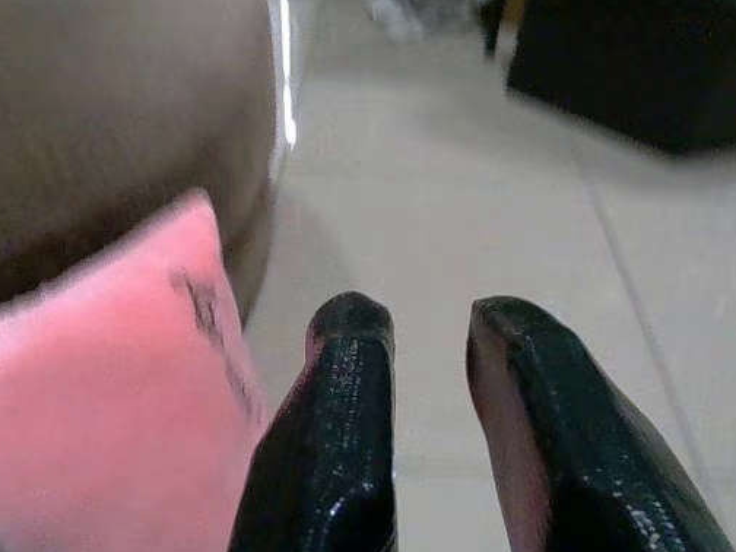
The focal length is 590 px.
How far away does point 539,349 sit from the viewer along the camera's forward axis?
0.074 meters

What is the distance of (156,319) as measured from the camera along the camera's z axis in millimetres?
381

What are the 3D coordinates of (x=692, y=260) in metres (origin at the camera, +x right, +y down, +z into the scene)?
(0.497, -0.024, 0.882)

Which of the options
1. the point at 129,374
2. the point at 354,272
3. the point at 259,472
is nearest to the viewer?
the point at 259,472

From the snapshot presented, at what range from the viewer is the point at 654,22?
0.939 m

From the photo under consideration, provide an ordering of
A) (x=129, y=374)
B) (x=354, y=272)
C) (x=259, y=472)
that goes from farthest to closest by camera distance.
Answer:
(x=354, y=272) → (x=129, y=374) → (x=259, y=472)

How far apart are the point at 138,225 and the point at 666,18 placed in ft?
2.916

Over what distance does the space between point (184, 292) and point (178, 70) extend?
0.626 feet

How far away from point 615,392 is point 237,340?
40.0 cm

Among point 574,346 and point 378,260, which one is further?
point 378,260

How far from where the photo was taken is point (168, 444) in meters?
0.384

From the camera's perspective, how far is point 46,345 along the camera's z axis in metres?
0.340

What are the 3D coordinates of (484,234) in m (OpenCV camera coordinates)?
(0.180, -0.064, 0.903)

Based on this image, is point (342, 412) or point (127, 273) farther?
point (127, 273)

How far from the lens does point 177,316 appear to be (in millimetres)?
391

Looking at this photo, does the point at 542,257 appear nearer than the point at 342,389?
No

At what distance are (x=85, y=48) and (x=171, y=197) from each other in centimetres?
13.0

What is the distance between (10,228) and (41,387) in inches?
4.28

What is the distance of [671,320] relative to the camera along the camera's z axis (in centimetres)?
81.0

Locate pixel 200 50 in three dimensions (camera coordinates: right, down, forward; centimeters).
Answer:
(-14.0, -19.0, 49.8)

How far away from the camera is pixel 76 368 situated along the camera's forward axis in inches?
13.68

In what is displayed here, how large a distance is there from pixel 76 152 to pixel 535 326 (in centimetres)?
40.0

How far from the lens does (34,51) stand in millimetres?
443
